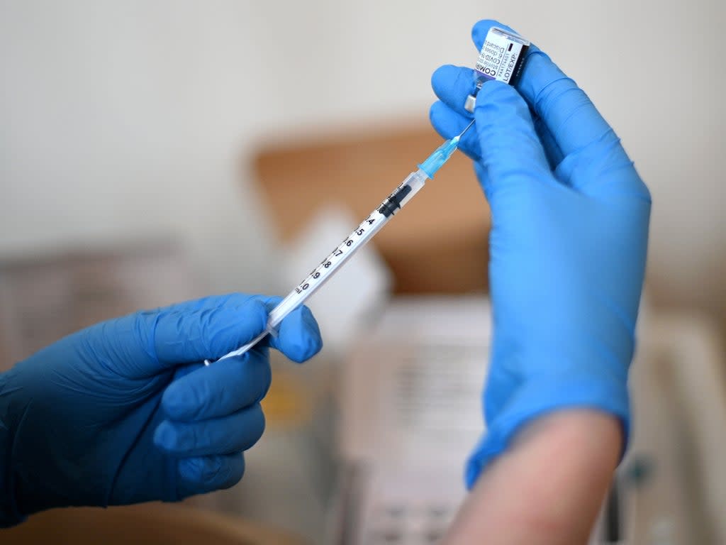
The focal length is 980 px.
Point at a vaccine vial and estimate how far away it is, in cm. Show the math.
Location: (498, 60)
Opposite edges: (466, 109), (516, 34)
Span in the image = √((516 - 466)² + (109 - 34)²) = 90 px
True span ≈ 3.4 cm
Distance = focal length · true span / span in the image = 980 · 3.4 / 90 = 37.0 cm
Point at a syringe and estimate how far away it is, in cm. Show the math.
Location: (354, 241)
Opposite edges: (206, 363), (472, 123)
Span in the image = √((472 - 206)² + (363 - 123)²) = 358 px
True span ≈ 13.9 cm
Distance = focal length · true span / span in the image = 980 · 13.9 / 358 = 38.1 cm
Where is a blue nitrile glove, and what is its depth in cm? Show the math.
Location: (550, 245)
Opposite edges: (532, 50), (568, 405)
Span in the image = √((568 - 532)² + (405 - 50)²) = 357 px
True span ≈ 12.6 cm
Distance = focal length · true span / span in the image = 980 · 12.6 / 357 = 34.6 cm
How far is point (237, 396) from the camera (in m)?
0.376
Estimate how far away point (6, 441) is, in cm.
37.9
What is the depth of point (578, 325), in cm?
32.7
